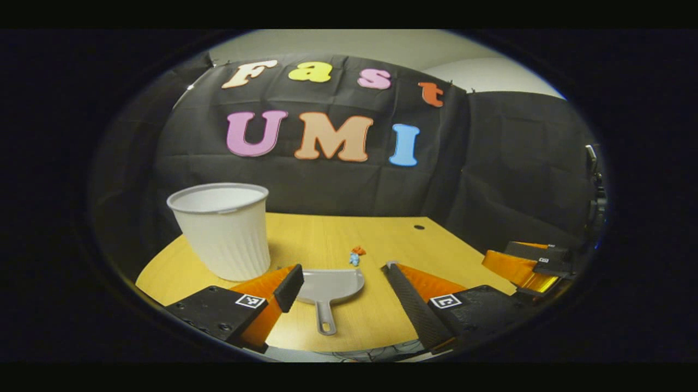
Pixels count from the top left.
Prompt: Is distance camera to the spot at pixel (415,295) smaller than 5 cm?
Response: No.

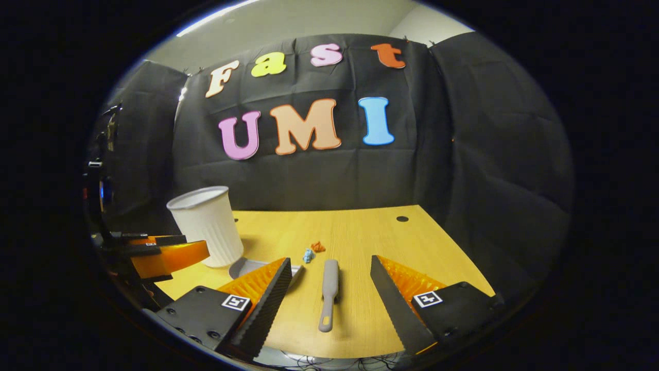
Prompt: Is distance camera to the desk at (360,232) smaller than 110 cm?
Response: Yes.

